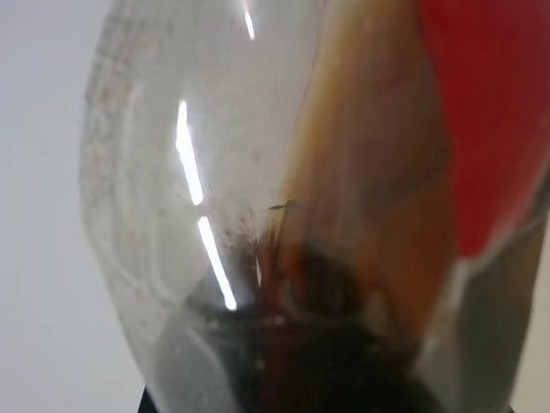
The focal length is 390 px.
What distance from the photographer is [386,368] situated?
0.211 ft

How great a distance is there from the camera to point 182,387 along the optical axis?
0.078 meters

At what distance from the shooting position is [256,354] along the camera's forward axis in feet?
0.206

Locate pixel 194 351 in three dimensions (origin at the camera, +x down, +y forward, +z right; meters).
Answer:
(0.040, 0.105, -0.022)

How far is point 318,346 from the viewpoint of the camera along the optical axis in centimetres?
6.4

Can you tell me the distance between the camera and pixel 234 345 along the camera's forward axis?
78 millimetres

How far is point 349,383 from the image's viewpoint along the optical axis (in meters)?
0.064

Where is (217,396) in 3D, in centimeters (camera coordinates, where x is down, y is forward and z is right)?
(3.2, 6.3, -1.0)

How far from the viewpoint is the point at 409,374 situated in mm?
68

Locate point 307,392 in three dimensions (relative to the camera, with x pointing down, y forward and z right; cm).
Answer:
(2.9, 5.9, 0.5)

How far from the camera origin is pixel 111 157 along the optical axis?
23.6 cm

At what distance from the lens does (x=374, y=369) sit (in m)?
0.064
